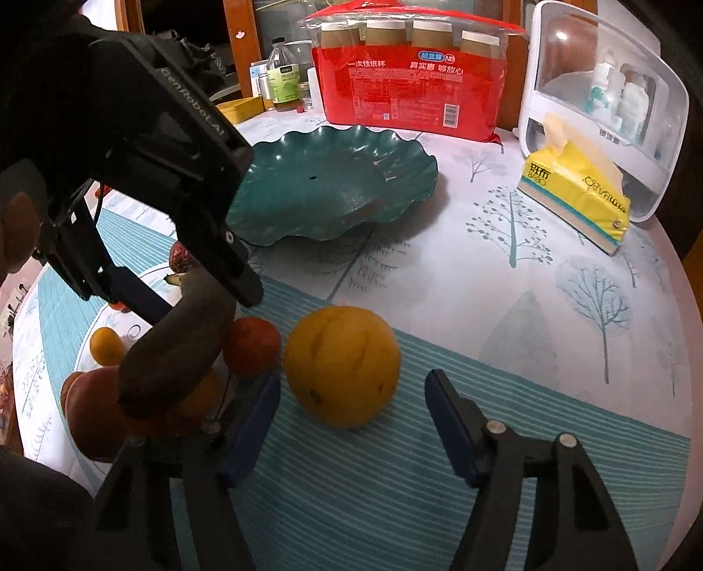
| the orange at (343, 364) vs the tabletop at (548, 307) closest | the orange |
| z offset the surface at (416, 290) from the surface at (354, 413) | 0.072m |
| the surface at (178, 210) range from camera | 0.080m |
